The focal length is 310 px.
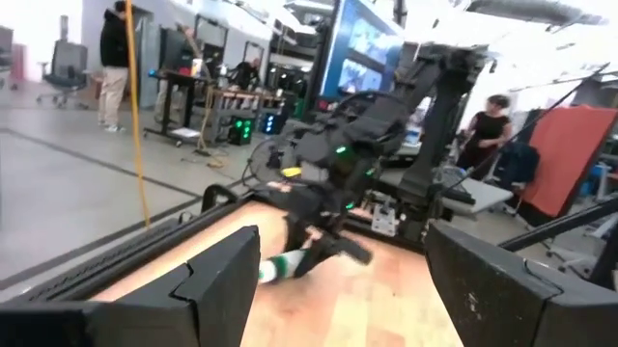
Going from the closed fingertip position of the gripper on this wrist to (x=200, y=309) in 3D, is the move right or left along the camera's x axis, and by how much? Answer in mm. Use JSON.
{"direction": "left", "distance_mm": 32}

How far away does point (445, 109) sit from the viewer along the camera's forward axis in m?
0.600

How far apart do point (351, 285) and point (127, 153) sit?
373.7 cm

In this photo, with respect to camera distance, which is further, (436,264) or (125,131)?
(125,131)

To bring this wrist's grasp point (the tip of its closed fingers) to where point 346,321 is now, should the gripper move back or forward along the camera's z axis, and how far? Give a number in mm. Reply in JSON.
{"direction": "forward", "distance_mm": 292}

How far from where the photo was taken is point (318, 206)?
1.322ft

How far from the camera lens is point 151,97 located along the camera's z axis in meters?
5.356

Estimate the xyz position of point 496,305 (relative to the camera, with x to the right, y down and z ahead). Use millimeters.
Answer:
(42, 29, 71)

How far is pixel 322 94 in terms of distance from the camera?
119.0 cm

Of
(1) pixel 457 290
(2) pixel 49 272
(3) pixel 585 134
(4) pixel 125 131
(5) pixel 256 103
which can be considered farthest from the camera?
(5) pixel 256 103

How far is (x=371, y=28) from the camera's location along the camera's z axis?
132.1cm

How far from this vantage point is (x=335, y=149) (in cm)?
40.1

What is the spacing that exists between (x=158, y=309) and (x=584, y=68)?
18.333 feet

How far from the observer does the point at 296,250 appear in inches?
18.70

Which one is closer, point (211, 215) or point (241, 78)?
point (211, 215)

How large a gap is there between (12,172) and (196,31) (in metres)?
3.522

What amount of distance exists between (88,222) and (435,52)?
90.11 inches

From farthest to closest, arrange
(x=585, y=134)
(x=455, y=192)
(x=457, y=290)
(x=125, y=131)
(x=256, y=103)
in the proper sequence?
(x=256, y=103) → (x=125, y=131) → (x=585, y=134) → (x=455, y=192) → (x=457, y=290)

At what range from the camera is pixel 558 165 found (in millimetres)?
3598

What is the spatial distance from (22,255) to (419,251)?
1.964 meters

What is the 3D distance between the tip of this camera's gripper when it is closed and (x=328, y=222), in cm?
34.1

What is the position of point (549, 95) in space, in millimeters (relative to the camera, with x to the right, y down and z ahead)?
(3355, -1138, 4352)

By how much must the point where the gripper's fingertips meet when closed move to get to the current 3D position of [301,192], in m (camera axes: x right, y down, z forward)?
(-0.023, 0.002, 0.307)

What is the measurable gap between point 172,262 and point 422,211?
490 mm

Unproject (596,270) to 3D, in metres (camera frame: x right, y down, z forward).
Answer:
(0.546, 0.180, 0.594)

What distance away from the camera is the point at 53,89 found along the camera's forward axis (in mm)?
4719

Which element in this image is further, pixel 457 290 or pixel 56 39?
pixel 56 39
